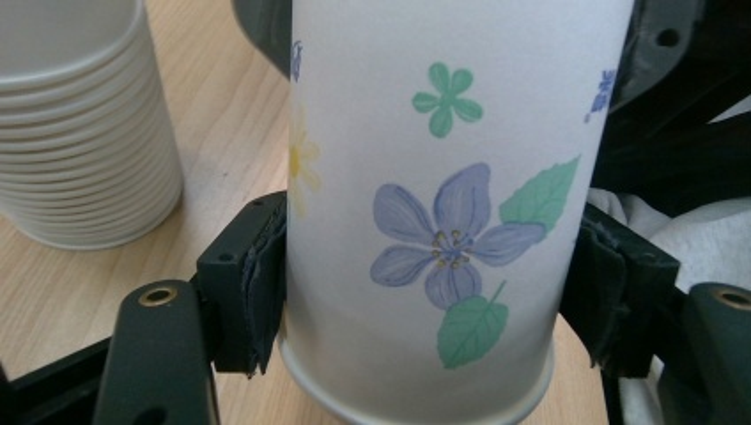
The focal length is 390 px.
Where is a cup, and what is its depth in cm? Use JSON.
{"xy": [452, 91], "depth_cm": 5.5}
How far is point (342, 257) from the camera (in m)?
0.069
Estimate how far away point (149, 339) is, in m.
0.056
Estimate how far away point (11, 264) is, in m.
0.157
